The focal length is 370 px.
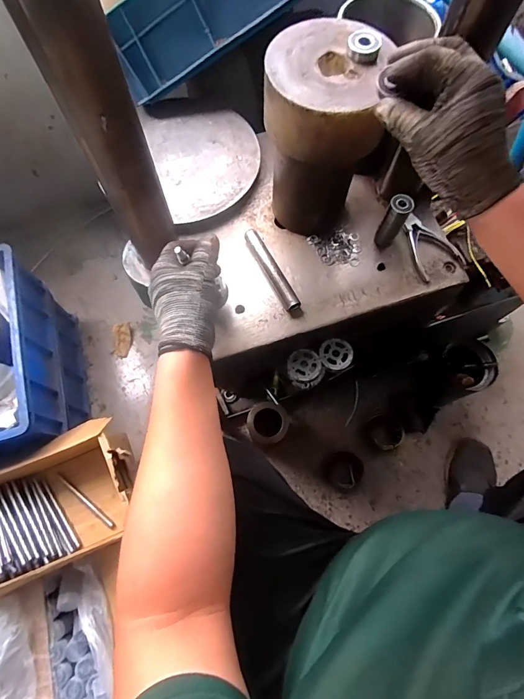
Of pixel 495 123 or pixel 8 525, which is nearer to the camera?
pixel 495 123

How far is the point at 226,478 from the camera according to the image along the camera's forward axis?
380 millimetres

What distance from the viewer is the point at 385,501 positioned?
0.863 meters

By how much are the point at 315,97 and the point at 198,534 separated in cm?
44.0

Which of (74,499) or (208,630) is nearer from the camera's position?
(208,630)

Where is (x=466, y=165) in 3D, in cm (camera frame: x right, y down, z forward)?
(17.4, -15.6, 31.7)

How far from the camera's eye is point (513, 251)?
334 mm

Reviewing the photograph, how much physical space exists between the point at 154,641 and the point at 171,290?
30.2 centimetres

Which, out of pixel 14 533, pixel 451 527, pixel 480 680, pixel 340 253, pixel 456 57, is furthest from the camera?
pixel 14 533

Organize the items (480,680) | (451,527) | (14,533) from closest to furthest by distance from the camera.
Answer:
(480,680) → (451,527) → (14,533)

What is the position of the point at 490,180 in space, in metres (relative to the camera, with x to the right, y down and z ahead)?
(0.194, -0.144, 0.318)

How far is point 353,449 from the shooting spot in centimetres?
88.2

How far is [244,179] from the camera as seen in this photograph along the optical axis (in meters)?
0.596

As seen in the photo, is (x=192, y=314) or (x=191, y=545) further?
(x=192, y=314)

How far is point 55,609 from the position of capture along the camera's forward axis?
0.691m

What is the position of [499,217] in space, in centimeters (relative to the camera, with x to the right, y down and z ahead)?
(20.5, -11.4, 32.2)

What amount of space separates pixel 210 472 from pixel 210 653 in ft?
0.465

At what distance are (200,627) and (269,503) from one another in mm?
162

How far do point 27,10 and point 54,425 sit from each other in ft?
2.200

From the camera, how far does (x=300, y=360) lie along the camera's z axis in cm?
58.2

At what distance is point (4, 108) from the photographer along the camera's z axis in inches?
33.55

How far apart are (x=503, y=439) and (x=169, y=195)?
0.923 metres

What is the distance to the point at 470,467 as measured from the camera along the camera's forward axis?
33.21 inches
